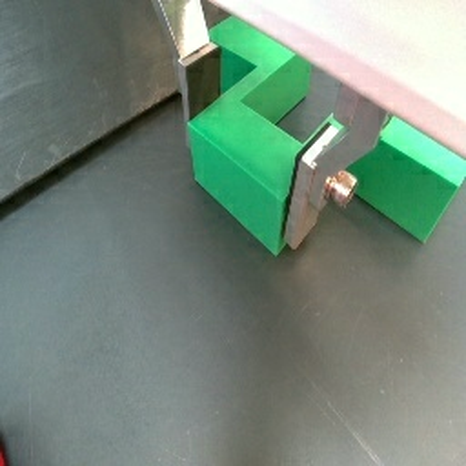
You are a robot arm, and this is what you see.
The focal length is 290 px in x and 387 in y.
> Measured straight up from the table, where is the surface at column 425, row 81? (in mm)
approximately 83 mm
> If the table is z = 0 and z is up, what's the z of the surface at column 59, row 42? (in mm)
approximately 43 mm
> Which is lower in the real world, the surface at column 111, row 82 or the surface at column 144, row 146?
the surface at column 144, row 146
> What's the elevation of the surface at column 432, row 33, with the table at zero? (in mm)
approximately 88 mm
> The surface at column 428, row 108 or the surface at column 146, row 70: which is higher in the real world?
the surface at column 428, row 108
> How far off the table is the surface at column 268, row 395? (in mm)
approximately 0 mm
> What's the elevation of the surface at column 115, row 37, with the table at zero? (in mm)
approximately 37 mm
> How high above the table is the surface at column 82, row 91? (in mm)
approximately 26 mm
